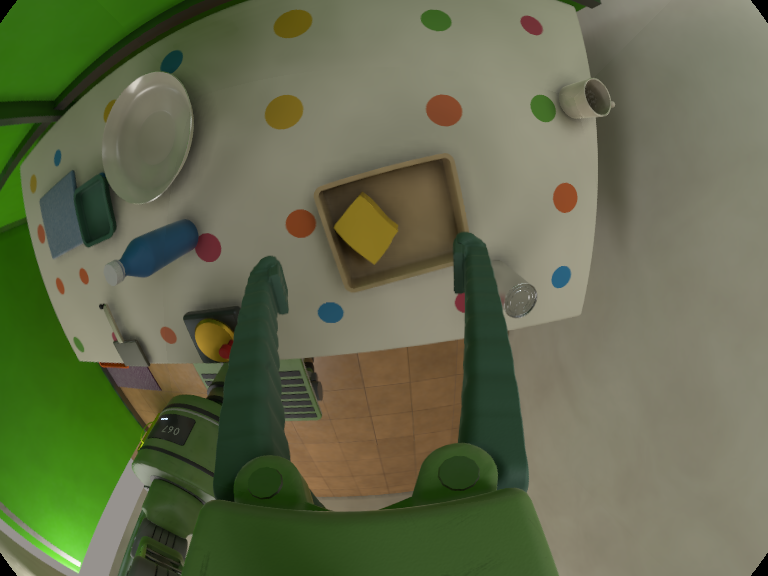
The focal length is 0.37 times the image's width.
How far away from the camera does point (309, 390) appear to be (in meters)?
1.059

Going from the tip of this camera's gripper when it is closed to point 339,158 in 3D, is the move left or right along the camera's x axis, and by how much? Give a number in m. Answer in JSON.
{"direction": "left", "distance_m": 0.061}

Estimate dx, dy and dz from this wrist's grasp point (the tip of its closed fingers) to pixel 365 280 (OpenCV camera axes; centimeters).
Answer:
(-1.9, 0.6, 26.5)

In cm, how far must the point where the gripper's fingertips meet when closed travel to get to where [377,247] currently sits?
21.9

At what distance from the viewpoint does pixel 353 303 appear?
0.546 meters

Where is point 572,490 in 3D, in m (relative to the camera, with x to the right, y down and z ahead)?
(0.873, 0.938, 0.852)

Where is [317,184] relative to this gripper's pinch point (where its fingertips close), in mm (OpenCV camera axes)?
(-101, -158, 218)

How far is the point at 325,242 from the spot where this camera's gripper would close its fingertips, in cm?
28.4

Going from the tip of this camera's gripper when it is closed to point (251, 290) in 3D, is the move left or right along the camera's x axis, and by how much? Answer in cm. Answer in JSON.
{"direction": "left", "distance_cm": 7.5}

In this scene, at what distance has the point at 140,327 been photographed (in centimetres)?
54.3

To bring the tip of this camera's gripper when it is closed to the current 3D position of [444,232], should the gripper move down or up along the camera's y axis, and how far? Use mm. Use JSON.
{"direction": "up", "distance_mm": 81}

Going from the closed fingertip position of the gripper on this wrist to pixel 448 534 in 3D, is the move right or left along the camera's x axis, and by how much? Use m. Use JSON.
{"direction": "right", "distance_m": 0.024}

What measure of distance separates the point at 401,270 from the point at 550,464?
1.400 m

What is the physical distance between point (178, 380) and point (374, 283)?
2.096 metres

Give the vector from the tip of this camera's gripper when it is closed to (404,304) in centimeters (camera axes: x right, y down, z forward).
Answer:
(5.4, 5.2, 32.1)

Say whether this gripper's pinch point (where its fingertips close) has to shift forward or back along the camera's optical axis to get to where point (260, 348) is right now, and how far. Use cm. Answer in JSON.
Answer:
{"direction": "back", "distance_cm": 12.1}

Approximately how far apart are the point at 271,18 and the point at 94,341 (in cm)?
102.4

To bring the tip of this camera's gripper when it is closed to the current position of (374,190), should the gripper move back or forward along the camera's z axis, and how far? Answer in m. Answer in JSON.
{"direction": "forward", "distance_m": 0.224}

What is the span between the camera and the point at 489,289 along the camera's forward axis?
0.139 metres

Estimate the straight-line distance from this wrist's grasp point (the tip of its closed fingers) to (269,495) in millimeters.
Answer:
197
